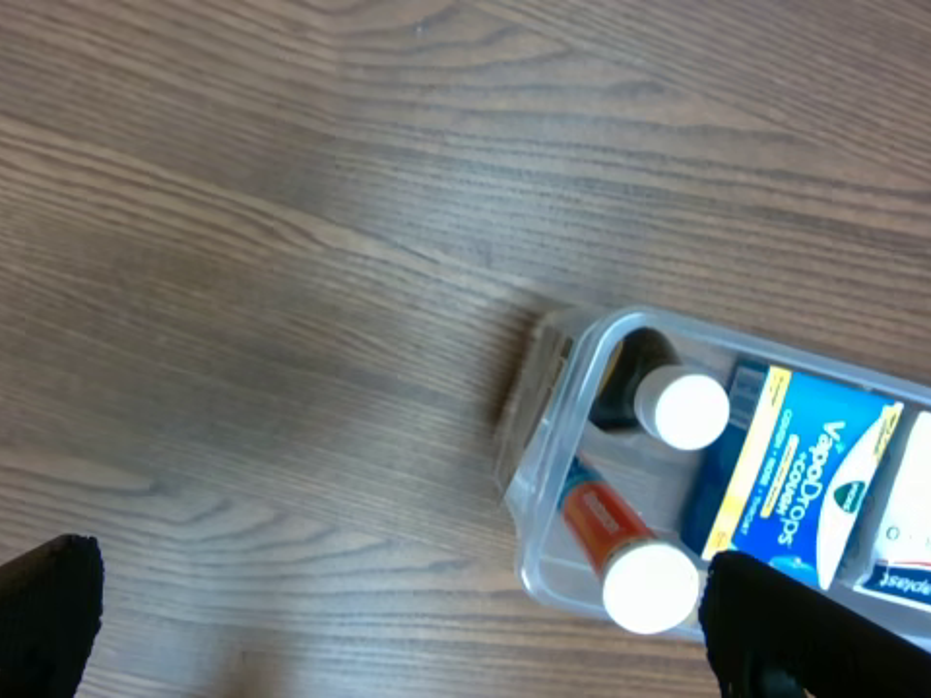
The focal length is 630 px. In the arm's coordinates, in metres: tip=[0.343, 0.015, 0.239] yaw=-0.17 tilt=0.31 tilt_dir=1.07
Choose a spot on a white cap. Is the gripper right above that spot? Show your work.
White cap: pixel (650, 592)
Going straight down, the gripper lands at: (351, 339)
Gap right in the image ≈ 0.101 m
Gap up in the image ≈ -0.071 m
Image right, in the arm's axes = (cos(yaw), sin(yaw)) = (cos(-0.17), sin(-0.17)) = (0.986, -0.169)
Image up, in the arm's axes = (-sin(yaw), cos(yaw)) = (0.169, 0.986)
Move = gap right × image right + gap up × image up = 0.101 × (0.986, -0.169) + (-0.071) × (0.169, 0.986) = (0.088, -0.087) m
Target = tip + move = (0.343, 0.015) + (0.088, -0.087) = (0.431, -0.072) m
Distance to move = √(0.088² + (-0.087)²) = 0.124 m
Lined up (within 0.02 m)? 0.124 ≥ 0.02, so no
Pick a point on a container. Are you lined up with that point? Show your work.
Container: pixel (545, 435)
Going straight down, the gripper lands at: (351, 339)
Gap right in the image ≈ 0.083 m
Gap up in the image ≈ -0.031 m
Image right, in the arm's axes = (cos(yaw), sin(yaw)) = (cos(-0.17), sin(-0.17)) = (0.986, -0.169)
Image up, in the arm's axes = (-sin(yaw), cos(yaw)) = (0.169, 0.986)
Move = gap right × image right + gap up × image up = 0.083 × (0.986, -0.169) + (-0.031) × (0.169, 0.986) = (0.077, -0.045) m
Target = tip + move = (0.343, 0.015) + (0.077, -0.045) = (0.420, -0.030) m
Distance to move = √(0.077² + (-0.045)²) = 0.089 m
Lined up (within 0.02 m)? 0.089 ≥ 0.02, so no
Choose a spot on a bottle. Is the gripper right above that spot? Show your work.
Bottle: pixel (662, 398)
Going straight down, the gripper lands at: (351, 339)
Gap right in the image ≈ 0.114 m
Gap up in the image ≈ -0.006 m
Image right, in the arm's axes = (cos(yaw), sin(yaw)) = (cos(-0.17), sin(-0.17)) = (0.986, -0.169)
Image up, in the arm's axes = (-sin(yaw), cos(yaw)) = (0.169, 0.986)
Move = gap right × image right + gap up × image up = 0.114 × (0.986, -0.169) + (-0.006) × (0.169, 0.986) = (0.111, -0.025) m
Target = tip + move = (0.343, 0.015) + (0.111, -0.025) = (0.454, -0.010) m
Distance to move = √(0.111² + (-0.025)²) = 0.114 m
Lined up (within 0.02 m)? 0.114 ≥ 0.02, so no
